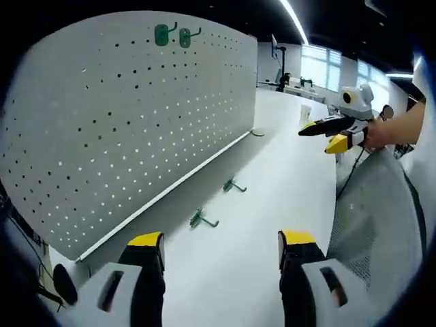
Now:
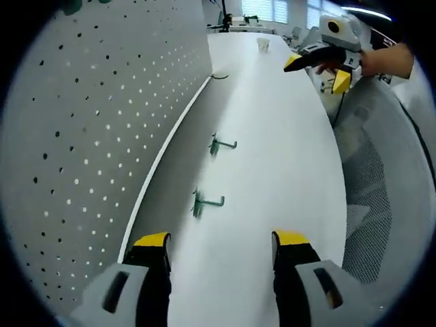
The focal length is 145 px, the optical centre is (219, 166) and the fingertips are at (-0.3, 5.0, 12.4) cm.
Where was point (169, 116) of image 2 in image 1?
[197, 155]
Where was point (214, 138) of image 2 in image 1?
[231, 180]
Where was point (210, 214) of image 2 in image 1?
[203, 230]
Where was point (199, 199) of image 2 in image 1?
[200, 215]
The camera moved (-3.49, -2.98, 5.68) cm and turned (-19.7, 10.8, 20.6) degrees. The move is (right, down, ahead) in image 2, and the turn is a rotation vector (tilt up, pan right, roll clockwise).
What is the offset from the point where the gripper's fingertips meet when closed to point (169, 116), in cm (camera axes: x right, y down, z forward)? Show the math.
In image 1: (197, 155)
Lens distortion: too large to triangulate
Depth ≈ 26.4 cm
Right of the camera ≈ -10.1 cm
Down from the camera ≈ -10.0 cm
From the fingertips = (right, down, depth) − fingertips = (-10.1, -10.0, 26.4) − (-0.3, 5.0, 12.4) = (-9.8, -15.0, 14.0) cm
Between the fingers? no
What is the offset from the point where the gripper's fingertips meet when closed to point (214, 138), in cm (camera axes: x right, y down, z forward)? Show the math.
In image 1: (231, 180)
Lens distortion: small
Without the rotation = (231, 180) rotated by (19.7, -10.8, -20.6) degrees = (199, 130)
Shift in x = 199 − 214 = -15 px
Pixels from centre = 199 − 219 = -20 px
Depth = (focal length × move right − pixels from centre × move ahead) / shift = (145 × (-3.49) − (-20) × 5.68) / (-15) = (-506.05 − (-113.6)) / (-15) = -392.45 / (-15) = 26.2 cm
Right of the camera = (x − centre x) × depth / focal length = (214 − 219) × 26.2 / 145 = -0.9 cm
Down from the camera = (y − centre y) × depth / focal length = (138 − 166) × 26.2 / 145 = -5.1 cm
From the fingertips = (right, down, depth) − fingertips = (-0.9, -5.1, 26.2) − (-0.3, 5.0, 12.4) = (-0.6, -10.1, 13.8) cm
Between the fingers? no
